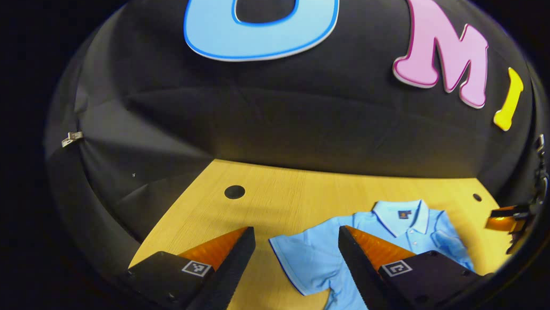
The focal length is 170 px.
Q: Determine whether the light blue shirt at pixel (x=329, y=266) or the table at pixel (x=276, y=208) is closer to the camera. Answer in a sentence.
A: The light blue shirt is the nearer one.
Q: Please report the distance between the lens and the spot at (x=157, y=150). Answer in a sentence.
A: That's 43.4 cm.
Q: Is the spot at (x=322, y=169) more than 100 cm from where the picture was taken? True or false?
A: False.
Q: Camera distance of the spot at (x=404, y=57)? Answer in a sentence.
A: It's 19.0 cm away.
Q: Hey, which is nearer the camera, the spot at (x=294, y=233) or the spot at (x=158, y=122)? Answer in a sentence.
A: Pretty sure it's the spot at (x=294, y=233).
